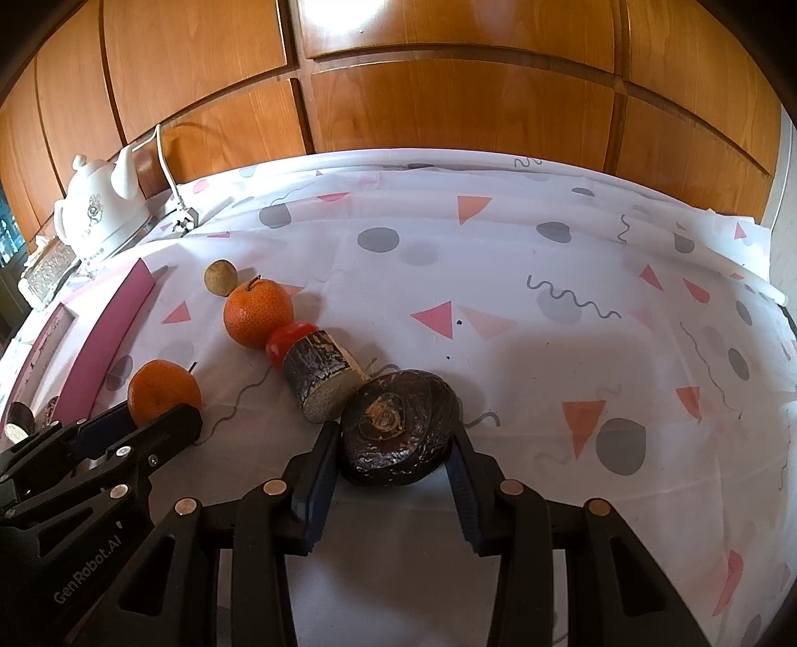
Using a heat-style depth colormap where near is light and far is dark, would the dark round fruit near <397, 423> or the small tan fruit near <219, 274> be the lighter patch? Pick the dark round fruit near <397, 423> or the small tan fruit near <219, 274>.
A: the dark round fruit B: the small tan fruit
A: the dark round fruit
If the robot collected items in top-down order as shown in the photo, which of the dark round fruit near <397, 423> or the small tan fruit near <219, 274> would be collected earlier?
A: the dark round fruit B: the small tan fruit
B: the small tan fruit
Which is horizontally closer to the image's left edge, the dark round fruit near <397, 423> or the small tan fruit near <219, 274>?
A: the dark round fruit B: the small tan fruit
B: the small tan fruit
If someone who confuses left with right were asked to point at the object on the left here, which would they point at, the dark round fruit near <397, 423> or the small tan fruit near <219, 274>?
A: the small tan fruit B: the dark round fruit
B: the dark round fruit
